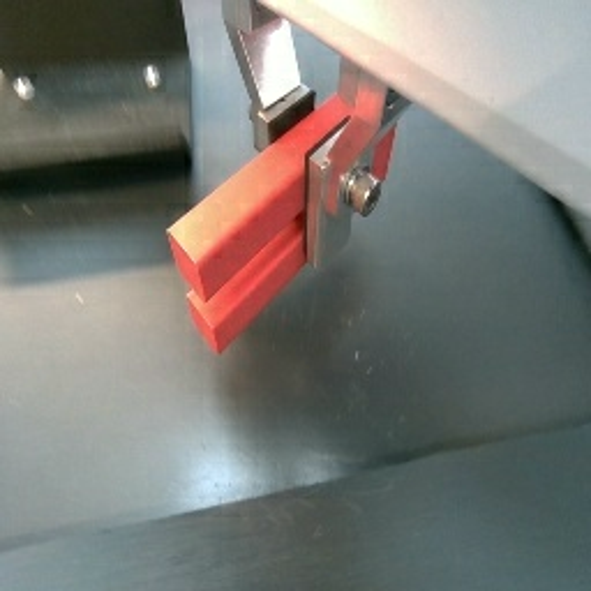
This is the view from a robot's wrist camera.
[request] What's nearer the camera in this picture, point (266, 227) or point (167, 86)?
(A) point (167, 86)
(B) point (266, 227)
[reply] (B) point (266, 227)
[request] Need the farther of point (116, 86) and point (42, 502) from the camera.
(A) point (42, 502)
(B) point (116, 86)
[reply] (B) point (116, 86)
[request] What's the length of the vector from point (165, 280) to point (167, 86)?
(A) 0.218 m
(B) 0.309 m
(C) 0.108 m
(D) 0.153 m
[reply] (C) 0.108 m
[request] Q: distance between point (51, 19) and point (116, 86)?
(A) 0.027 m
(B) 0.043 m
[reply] (B) 0.043 m
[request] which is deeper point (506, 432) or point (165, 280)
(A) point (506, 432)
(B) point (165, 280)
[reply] (B) point (165, 280)
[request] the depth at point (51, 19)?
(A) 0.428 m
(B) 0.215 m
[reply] (B) 0.215 m
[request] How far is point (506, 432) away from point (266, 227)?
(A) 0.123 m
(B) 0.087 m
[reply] (A) 0.123 m
